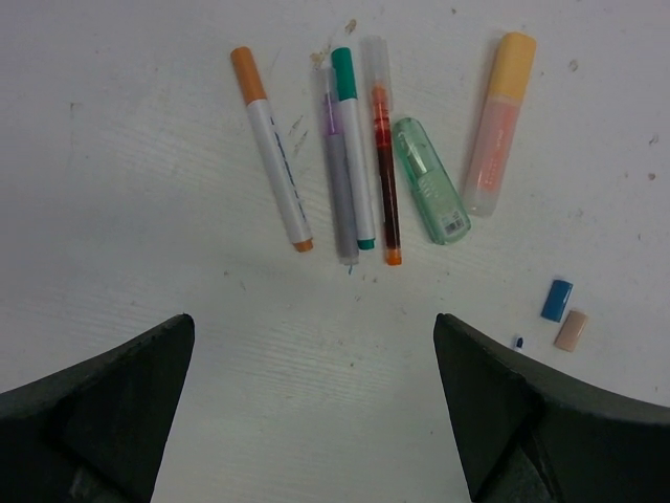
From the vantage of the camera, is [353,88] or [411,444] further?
[411,444]

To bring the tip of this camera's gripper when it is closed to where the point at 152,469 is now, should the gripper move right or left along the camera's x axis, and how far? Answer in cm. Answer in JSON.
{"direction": "left", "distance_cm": 4.5}

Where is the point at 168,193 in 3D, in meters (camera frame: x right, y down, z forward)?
(-0.101, -0.036, 0.237)

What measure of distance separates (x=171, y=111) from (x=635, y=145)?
329 mm

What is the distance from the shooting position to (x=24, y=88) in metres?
0.216

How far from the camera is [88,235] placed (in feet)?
0.753

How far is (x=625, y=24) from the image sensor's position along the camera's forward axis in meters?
0.293

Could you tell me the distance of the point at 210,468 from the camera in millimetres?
260

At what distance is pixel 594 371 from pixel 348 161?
255 mm

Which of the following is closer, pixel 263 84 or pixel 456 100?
pixel 263 84

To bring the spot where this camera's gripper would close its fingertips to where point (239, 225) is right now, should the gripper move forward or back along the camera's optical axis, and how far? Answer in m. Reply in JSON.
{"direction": "forward", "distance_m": 0.099}

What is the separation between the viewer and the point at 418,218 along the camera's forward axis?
0.272 meters

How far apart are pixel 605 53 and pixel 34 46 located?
14.33 inches

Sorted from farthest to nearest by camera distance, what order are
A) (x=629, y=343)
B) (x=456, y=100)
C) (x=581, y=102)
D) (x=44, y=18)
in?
(x=629, y=343) → (x=581, y=102) → (x=456, y=100) → (x=44, y=18)

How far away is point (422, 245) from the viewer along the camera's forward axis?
275 millimetres

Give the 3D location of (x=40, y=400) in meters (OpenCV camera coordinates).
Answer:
(-0.056, 0.027, 0.075)

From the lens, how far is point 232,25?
23.5cm

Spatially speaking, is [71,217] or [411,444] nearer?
[71,217]

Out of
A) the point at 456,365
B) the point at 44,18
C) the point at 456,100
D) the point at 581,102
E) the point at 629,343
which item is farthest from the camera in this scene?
the point at 629,343

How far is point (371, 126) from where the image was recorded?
0.849ft

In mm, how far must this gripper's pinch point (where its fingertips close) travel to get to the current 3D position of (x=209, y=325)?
127

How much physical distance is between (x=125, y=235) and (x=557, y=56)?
308 mm

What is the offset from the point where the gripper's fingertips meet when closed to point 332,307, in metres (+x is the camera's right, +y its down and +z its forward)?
(0.002, 0.010, 0.118)

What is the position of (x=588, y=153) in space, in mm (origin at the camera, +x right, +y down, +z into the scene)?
(182, -74, 297)

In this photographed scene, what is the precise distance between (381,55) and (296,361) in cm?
19.9

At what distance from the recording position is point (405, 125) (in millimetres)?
255

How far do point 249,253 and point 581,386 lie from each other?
199 millimetres
